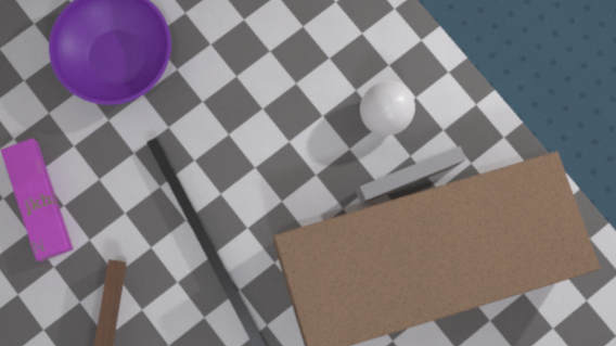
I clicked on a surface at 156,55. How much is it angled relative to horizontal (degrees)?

Around 38 deg.

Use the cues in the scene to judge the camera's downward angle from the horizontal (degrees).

Around 78 deg.

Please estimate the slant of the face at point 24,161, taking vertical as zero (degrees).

Around 90 deg.

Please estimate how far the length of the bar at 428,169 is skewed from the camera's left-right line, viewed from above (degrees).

Around 23 deg.

